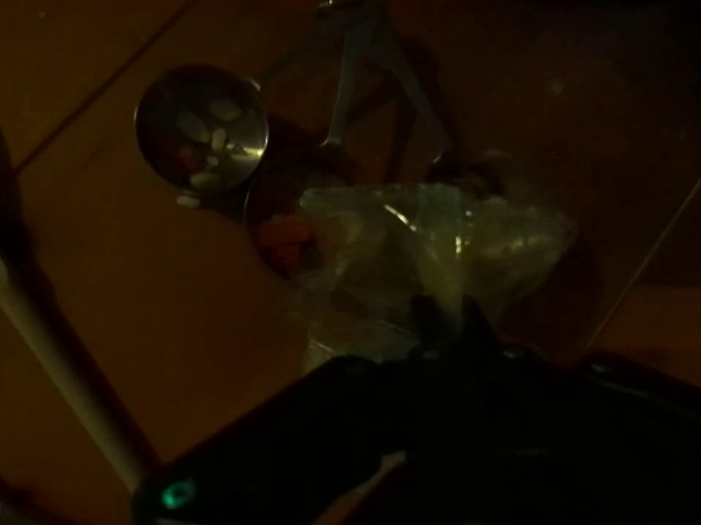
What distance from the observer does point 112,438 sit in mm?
263

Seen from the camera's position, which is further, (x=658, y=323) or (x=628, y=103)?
(x=628, y=103)

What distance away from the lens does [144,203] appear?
10.72 inches

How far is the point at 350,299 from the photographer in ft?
0.574

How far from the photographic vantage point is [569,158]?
0.345 meters

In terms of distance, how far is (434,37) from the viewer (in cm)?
32.1

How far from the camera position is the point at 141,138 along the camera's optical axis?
0.249m

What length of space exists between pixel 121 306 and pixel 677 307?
0.304 meters

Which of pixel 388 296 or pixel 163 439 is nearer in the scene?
pixel 388 296

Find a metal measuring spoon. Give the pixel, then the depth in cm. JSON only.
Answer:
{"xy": [202, 132], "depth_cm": 27.7}

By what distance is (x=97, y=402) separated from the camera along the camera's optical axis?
0.262 metres

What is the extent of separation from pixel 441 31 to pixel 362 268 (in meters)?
0.213

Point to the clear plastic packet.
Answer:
[506,245]

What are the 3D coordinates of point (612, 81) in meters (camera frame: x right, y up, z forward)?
(0.174, 0.120, 0.357)

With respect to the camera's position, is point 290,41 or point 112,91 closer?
point 112,91

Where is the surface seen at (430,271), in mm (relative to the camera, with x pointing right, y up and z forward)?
(24, -3, 162)

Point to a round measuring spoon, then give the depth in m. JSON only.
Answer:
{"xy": [285, 226], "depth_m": 0.276}

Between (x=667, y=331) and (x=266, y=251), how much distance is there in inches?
8.92

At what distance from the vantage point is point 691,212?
0.369m

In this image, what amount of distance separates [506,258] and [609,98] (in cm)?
24.5
